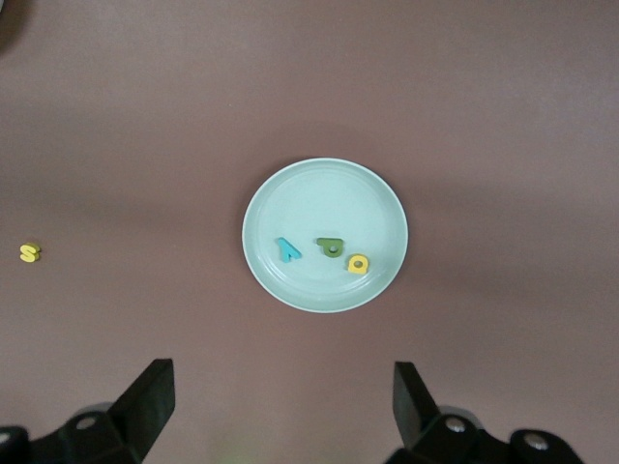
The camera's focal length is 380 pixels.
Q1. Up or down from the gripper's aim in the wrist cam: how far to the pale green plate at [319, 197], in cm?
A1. 6.9 centimeters up

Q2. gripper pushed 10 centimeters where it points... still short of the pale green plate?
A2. Yes

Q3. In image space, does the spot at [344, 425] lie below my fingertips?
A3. Yes

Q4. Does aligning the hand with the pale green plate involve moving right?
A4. Yes

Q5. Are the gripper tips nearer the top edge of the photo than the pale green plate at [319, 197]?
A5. No

